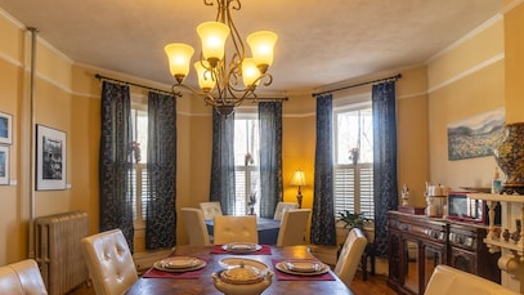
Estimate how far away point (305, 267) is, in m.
1.885
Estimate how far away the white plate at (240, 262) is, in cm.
197.9
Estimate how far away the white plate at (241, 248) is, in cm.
245.8
